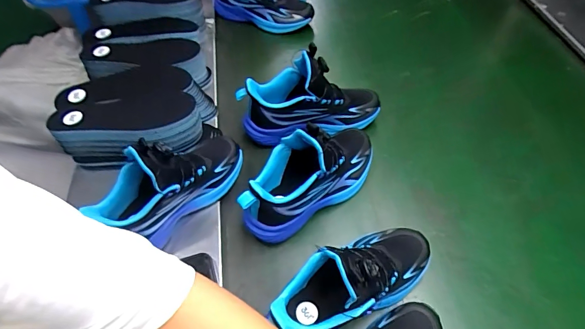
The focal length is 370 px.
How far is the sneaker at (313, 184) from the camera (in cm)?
55.4
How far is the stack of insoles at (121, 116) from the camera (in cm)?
62.3
